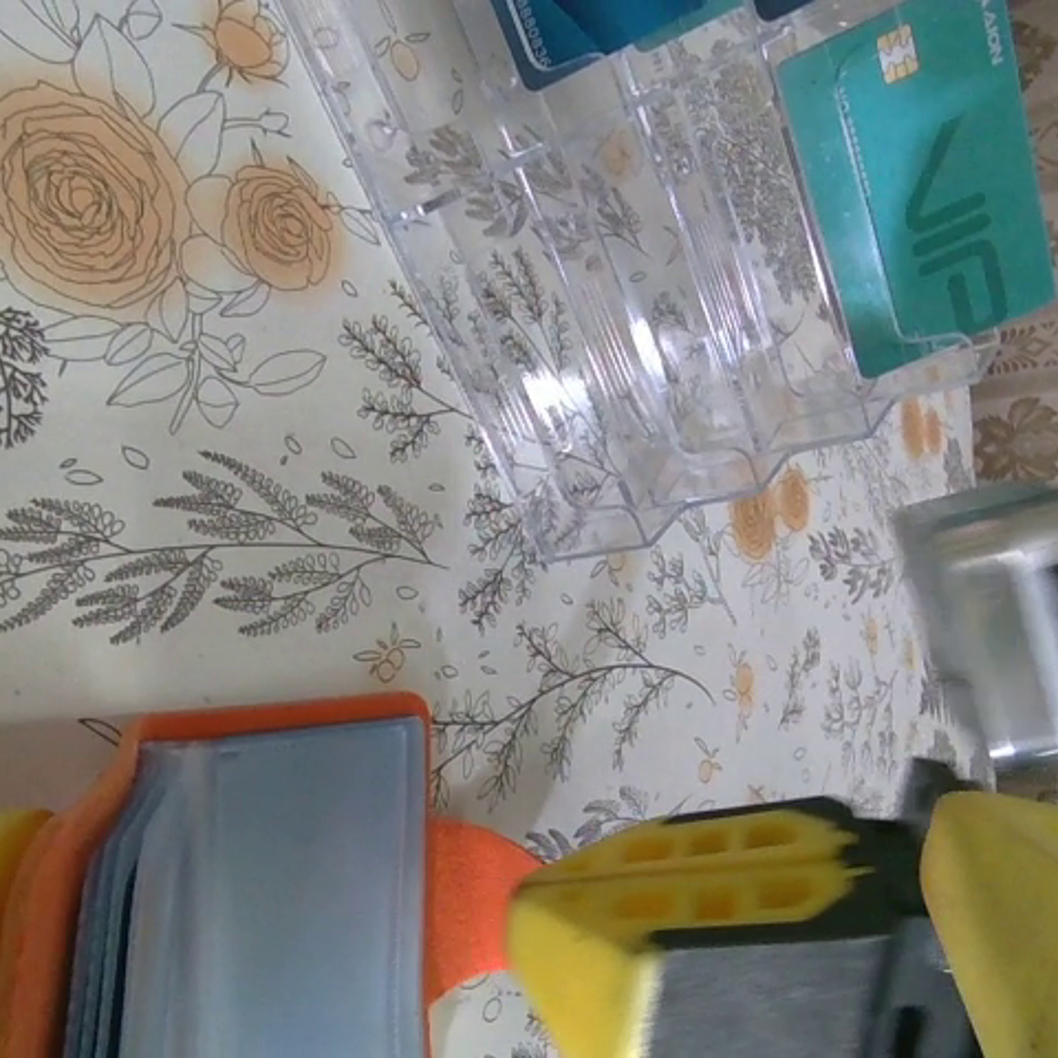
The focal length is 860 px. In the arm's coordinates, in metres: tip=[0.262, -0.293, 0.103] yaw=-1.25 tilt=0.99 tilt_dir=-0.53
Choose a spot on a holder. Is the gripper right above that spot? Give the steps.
Holder: pixel (254, 884)
Spot straight below the gripper: (140, 775)
Error right in the picture ≈ 0.024 m
Error up in the picture ≈ -0.024 m
Picture right, in the arm's axes = (cos(yaw), sin(yaw)) = (cos(-1.25), sin(-1.25)) = (0.315, -0.949)
Picture up, in the arm's axes = (-sin(yaw), cos(yaw)) = (0.949, 0.315)
Move = error right · picture right + error up · picture up = 0.024 · (0.315, -0.949) + (-0.024) · (0.949, 0.315) = (-0.015, -0.030) m
New position = tip + move = (0.262, -0.293) + (-0.015, -0.030) = (0.247, -0.323) m
Length of the move = √((-0.015)² + (-0.030)²) = 0.034 m
Lined up (within 0.02 m)? 0.034 ≥ 0.02, so no
